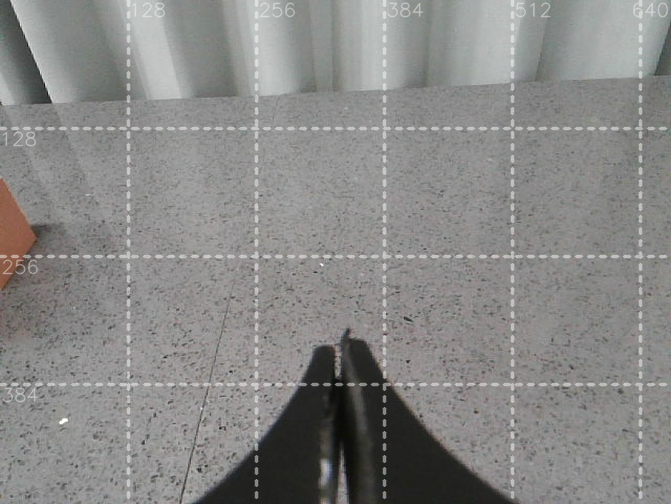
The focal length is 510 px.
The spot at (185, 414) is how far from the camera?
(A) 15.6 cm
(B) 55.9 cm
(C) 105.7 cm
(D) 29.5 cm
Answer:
(D) 29.5 cm
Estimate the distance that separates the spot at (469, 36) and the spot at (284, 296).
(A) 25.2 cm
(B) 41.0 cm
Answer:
(B) 41.0 cm
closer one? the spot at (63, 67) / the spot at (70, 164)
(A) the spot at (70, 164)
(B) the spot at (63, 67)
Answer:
(A) the spot at (70, 164)
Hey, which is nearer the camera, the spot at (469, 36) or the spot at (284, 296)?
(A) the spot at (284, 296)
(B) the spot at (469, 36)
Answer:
(A) the spot at (284, 296)
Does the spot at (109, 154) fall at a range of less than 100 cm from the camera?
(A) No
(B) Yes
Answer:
(B) Yes
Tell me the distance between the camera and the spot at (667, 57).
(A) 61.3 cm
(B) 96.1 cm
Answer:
(A) 61.3 cm
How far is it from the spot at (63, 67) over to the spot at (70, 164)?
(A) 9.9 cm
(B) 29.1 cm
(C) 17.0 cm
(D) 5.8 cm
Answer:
(C) 17.0 cm
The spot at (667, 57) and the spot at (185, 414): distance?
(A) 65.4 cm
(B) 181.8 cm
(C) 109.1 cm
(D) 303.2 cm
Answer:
(A) 65.4 cm
